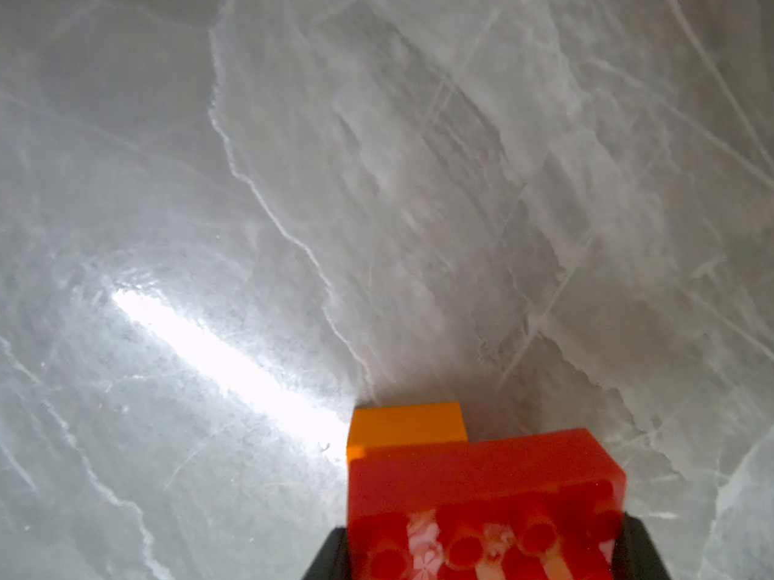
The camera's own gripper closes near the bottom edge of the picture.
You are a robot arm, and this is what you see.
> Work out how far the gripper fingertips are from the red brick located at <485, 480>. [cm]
Distance is 1.9 cm.
